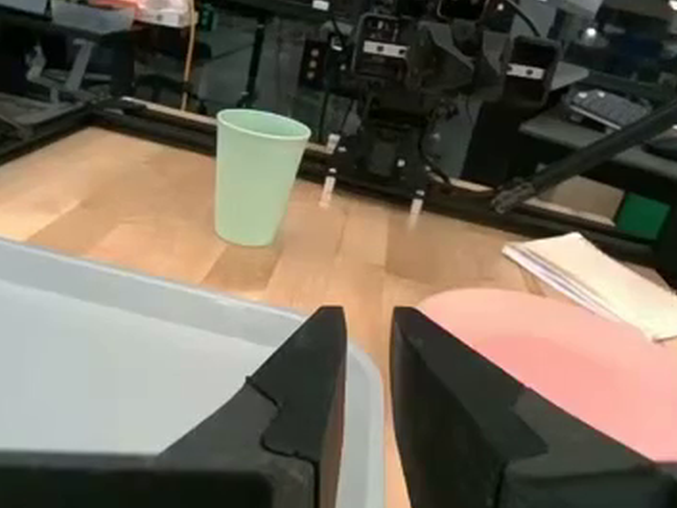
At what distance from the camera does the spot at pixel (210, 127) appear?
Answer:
0.83 metres.
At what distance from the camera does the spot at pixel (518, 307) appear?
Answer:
0.56 metres.
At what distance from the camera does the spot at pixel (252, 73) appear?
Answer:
3.49 metres.
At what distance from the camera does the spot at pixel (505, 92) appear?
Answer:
0.59 metres.
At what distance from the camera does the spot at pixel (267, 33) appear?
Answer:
3.41 metres.
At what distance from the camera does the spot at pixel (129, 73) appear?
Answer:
2.25 metres.
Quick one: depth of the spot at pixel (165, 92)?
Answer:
2.90 metres.
